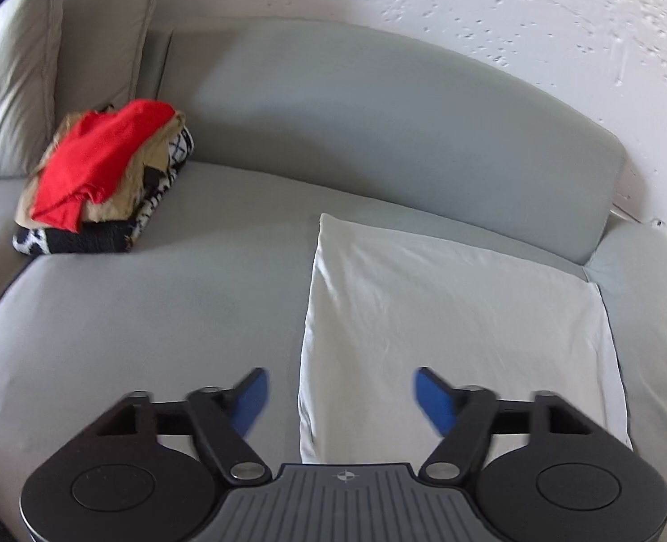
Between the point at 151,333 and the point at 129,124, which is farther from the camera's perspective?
the point at 129,124

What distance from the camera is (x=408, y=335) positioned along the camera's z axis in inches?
12.43

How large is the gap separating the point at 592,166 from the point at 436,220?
0.312 metres

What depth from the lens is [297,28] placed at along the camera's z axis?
0.434 m

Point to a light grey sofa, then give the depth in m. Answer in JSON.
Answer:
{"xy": [162, 320], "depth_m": 0.289}

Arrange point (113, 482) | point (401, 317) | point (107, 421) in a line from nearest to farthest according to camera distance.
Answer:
1. point (113, 482)
2. point (107, 421)
3. point (401, 317)

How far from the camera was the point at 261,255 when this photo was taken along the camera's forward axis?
368 mm

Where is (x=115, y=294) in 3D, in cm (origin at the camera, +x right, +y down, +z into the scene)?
(-23.6, 2.1, 29.9)

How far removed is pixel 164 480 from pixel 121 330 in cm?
28.3

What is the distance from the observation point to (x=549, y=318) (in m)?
0.358

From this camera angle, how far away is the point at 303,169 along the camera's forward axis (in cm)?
51.3

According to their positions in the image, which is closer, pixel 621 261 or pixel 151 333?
pixel 151 333

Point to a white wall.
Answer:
[498, 20]

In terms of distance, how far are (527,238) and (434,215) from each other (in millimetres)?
172

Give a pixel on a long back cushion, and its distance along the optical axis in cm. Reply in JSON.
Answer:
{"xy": [386, 127], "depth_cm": 46.8}

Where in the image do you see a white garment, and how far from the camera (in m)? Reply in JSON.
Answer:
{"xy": [454, 301], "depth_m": 0.355}

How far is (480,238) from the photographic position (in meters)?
0.448

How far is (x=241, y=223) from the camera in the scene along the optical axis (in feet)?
1.318

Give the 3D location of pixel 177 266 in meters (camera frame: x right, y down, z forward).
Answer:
(-0.174, -0.007, 0.339)

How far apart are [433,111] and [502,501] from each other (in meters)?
0.508

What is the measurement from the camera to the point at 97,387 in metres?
0.226
